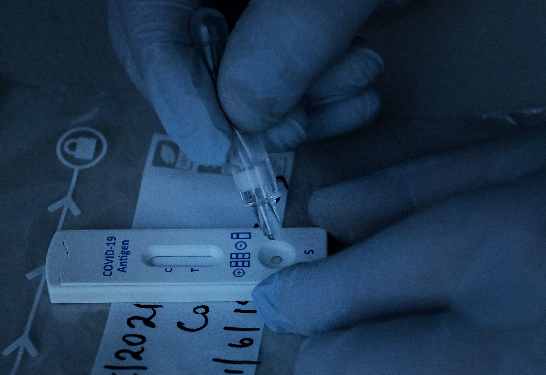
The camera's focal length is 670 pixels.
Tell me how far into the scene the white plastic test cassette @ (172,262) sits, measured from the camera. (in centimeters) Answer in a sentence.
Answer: The distance between the lens and the white plastic test cassette @ (172,262) is 16.9 cm.
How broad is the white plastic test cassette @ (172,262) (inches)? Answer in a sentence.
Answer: The true width of the white plastic test cassette @ (172,262) is 0.7 in.
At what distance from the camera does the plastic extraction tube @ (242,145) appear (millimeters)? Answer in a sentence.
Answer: Seen from the camera, the plastic extraction tube @ (242,145) lies at a depth of 159 mm.
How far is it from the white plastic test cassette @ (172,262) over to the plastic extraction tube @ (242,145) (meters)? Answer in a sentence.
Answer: The distance separating the white plastic test cassette @ (172,262) and the plastic extraction tube @ (242,145) is roughly 0.036 m.
